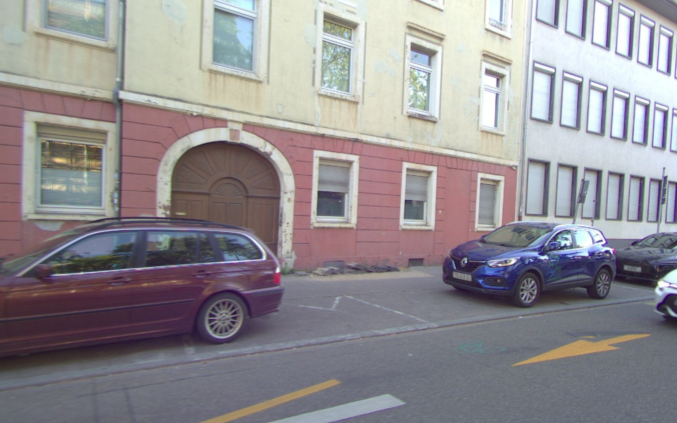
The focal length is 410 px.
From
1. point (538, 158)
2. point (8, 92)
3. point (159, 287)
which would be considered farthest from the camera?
point (538, 158)

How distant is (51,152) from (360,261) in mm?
8967

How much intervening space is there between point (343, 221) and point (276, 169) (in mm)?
2274

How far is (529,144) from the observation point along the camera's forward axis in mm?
15481

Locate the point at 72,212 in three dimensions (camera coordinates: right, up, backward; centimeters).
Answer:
(-511, -3, -777)

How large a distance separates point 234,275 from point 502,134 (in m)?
12.5

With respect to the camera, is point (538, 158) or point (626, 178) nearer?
point (538, 158)

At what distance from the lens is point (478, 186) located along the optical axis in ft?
47.2

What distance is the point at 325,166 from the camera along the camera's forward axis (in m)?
10.9

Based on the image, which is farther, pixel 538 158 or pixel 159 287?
pixel 538 158

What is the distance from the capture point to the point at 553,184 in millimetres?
16319

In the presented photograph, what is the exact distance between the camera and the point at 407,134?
40.2ft

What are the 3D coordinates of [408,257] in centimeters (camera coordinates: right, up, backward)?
(213, -135, -1248)

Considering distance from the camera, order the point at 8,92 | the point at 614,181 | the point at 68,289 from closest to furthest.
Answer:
the point at 68,289
the point at 8,92
the point at 614,181

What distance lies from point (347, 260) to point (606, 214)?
14203 mm

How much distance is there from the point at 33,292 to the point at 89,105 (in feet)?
17.1

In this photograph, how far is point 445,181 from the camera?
1317 cm

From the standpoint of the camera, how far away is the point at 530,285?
808 cm

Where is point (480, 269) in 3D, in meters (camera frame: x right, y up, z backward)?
(2.75, -1.08, -7.97)

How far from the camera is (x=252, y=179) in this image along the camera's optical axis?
9.81m

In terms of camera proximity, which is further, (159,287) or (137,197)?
(137,197)

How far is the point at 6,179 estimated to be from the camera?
284 inches

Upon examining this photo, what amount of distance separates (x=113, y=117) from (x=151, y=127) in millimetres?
694
